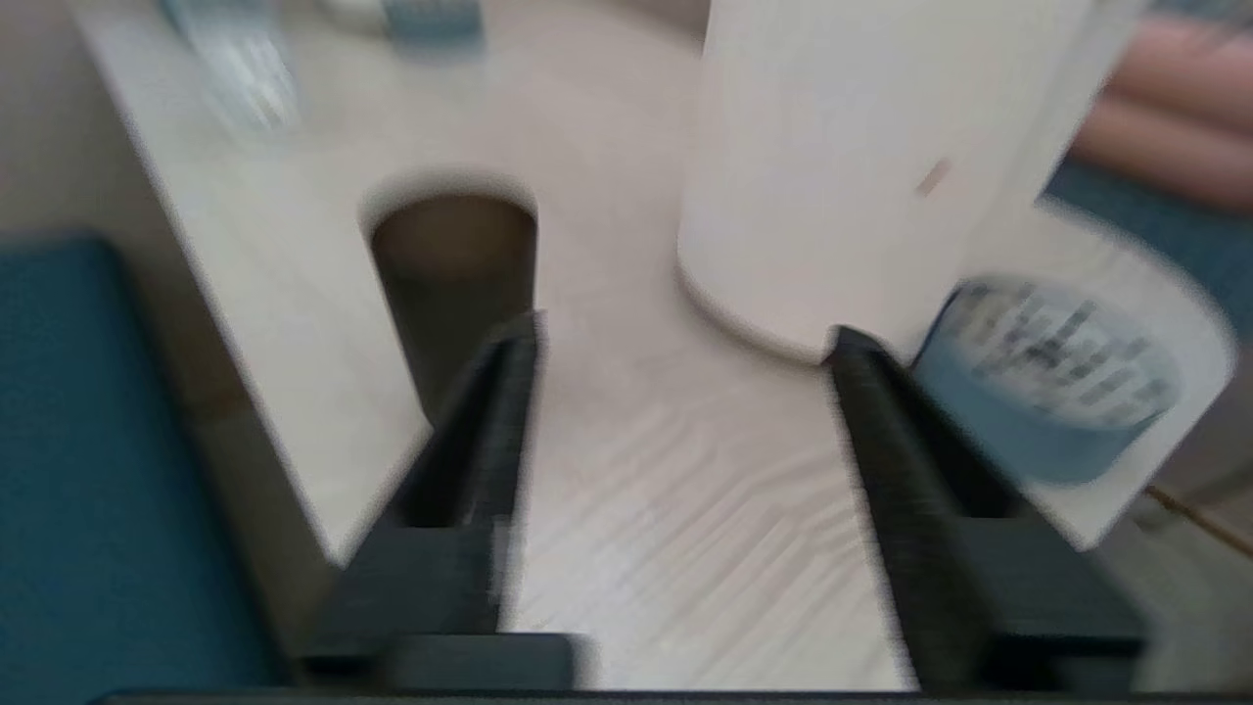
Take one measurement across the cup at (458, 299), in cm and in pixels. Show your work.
Real size ≈ 7.2 cm
Edges: (395, 320), (533, 275)
Size in pixels = √((533 - 395)² + (320 - 275)²) = 145 px
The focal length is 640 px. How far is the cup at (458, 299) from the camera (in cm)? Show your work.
Depth = focal length · real size / size in pixels = 640 · 7.2 / 145 = 31.8 cm
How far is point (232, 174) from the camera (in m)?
0.569
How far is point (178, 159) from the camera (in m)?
0.580
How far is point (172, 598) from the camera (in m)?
0.577
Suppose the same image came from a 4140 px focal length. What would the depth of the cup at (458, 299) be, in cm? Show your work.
Depth = focal length · real size / size in pixels = 4140 · 7.2 / 145 = 205.6 cm
